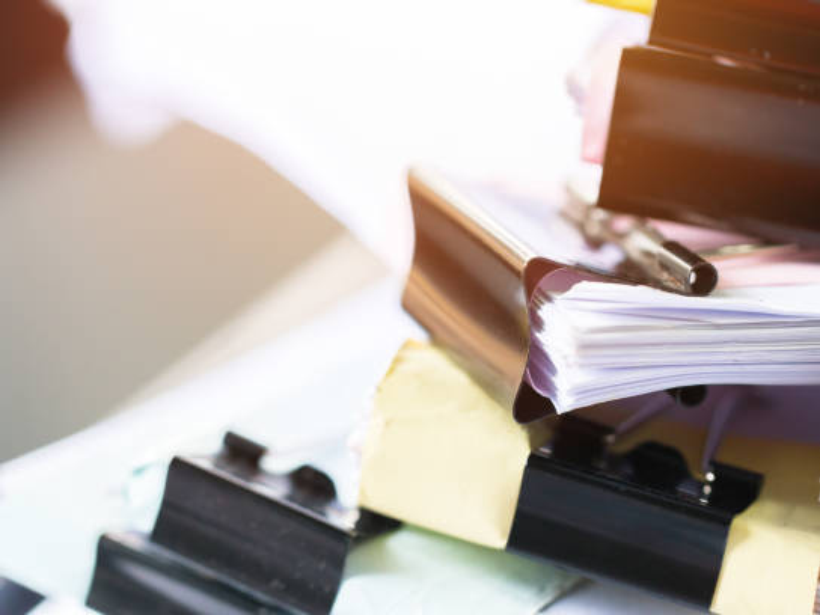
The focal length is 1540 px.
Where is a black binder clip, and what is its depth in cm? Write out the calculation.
Position in the image: (627, 511)
Endpoints: (519, 493), (727, 532)
Size in pixels = √((727 − 519)² + (532 − 493)²) = 212 px
Physical size ≈ 4.6 cm
Depth = focal length × physical size ÷ size in pixels = 1540 × 4.6 ÷ 212 = 33.4 cm
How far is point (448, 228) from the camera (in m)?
0.378
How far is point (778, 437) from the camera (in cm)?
38.2
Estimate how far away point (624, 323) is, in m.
0.318
